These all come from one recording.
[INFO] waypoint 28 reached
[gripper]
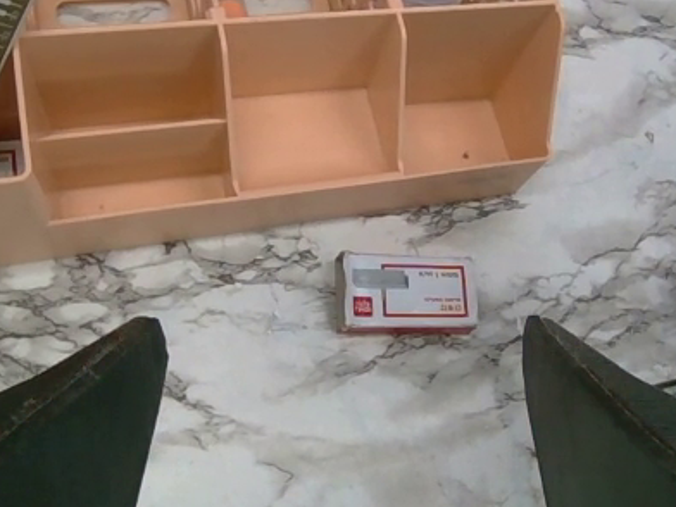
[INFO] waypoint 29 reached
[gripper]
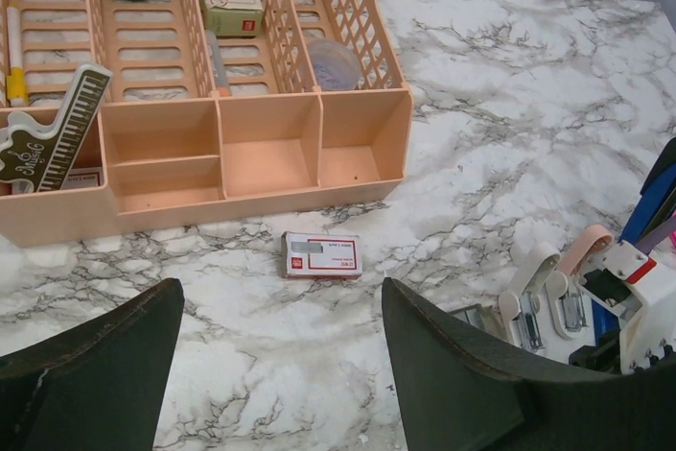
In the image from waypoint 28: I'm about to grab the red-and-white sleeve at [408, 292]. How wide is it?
3.6 cm.
